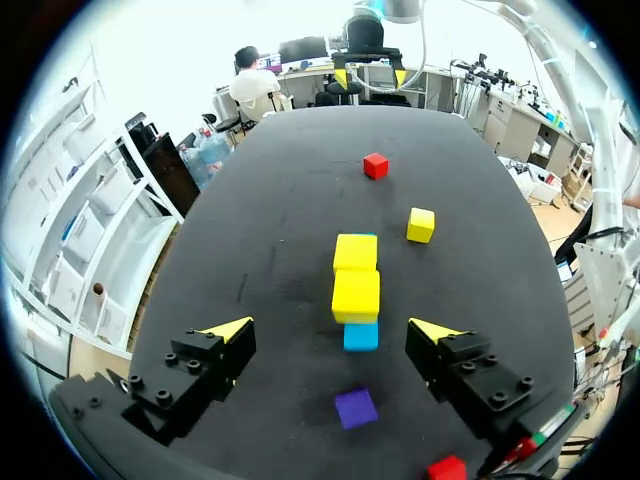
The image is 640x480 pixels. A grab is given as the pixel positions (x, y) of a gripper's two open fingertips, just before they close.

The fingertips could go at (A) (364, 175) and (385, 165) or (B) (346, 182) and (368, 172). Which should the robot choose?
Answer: A

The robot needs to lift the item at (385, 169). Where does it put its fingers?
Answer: [[358, 177], [390, 164]]

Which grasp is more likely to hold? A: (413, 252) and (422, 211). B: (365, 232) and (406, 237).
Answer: A

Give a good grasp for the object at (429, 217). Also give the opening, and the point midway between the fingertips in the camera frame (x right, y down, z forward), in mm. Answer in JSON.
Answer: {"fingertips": [[399, 226], [436, 234]], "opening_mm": 53, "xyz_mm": [116, -19, 259]}

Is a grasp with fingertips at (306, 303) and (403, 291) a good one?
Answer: Yes

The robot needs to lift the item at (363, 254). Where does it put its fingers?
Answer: [[323, 286], [388, 286]]

